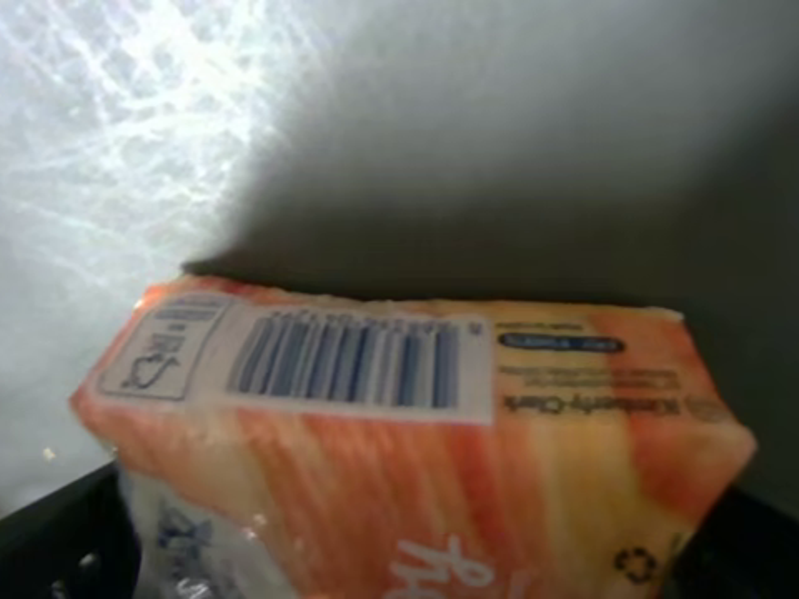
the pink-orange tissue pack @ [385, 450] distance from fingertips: 1.5 in.
